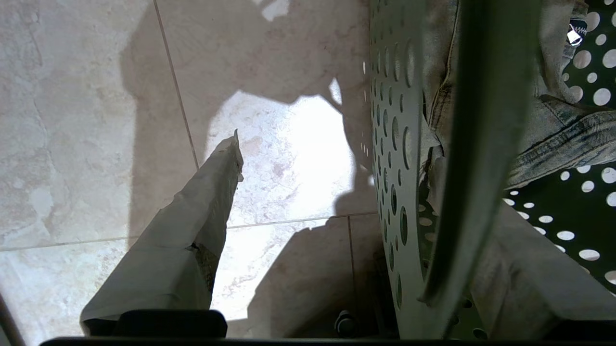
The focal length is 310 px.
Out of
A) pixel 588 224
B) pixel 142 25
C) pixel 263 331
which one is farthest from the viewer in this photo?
pixel 263 331

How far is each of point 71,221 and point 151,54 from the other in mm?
292

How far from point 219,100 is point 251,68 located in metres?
0.060

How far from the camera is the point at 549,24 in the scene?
11.44 inches

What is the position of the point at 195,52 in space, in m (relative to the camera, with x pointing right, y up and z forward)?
(-0.142, 0.155, 0.394)

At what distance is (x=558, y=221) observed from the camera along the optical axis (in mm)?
308

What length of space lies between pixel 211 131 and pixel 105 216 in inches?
8.68

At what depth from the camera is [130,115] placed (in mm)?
421

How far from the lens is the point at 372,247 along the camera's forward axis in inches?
18.44

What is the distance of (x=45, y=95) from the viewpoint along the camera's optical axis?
427 millimetres

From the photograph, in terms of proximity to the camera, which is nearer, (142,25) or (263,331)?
(142,25)

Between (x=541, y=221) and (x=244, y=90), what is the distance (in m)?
0.369

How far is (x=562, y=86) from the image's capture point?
280mm

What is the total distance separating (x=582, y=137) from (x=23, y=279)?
779 millimetres

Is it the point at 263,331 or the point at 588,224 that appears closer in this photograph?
the point at 588,224

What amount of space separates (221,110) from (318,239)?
0.755 feet

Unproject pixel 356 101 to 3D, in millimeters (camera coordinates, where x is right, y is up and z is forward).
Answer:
(62, 94, 395)

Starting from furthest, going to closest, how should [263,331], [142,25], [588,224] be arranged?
1. [263,331]
2. [142,25]
3. [588,224]

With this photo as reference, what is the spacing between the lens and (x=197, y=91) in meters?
0.406

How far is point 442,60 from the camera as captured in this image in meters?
0.349

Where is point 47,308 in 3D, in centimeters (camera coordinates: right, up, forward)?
(-45.0, -23.1, 53.5)

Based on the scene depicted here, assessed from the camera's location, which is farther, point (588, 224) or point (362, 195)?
point (362, 195)

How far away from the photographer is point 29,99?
0.432 metres
